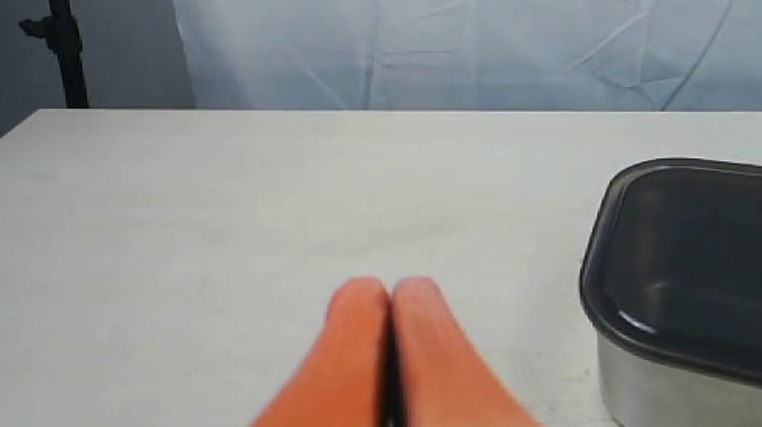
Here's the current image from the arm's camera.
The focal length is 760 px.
Laterally, the box at (725, 395) lies away from the gripper tips by 5.6 inches right.
As shown by the wrist cam, the gripper reaches the box at (725, 395) in aim by moving down.
